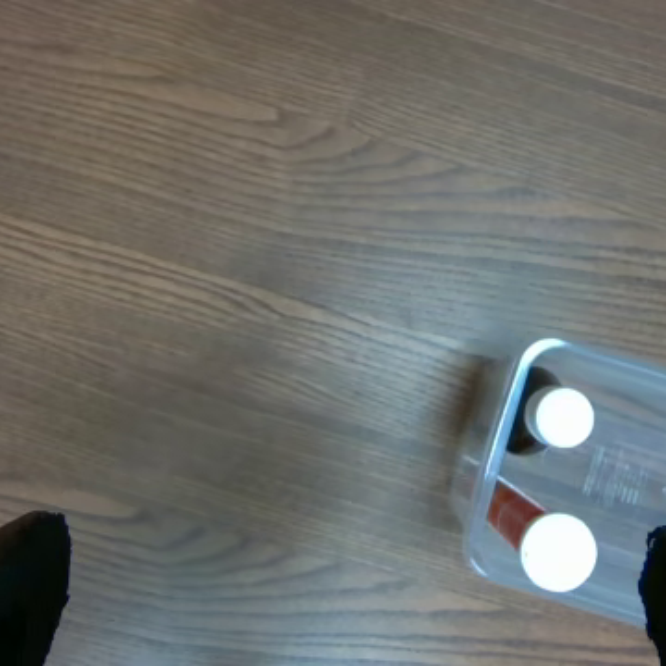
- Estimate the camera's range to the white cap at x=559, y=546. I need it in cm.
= 26.5
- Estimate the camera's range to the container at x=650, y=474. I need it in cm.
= 41.4
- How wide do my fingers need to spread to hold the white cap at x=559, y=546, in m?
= 0.034
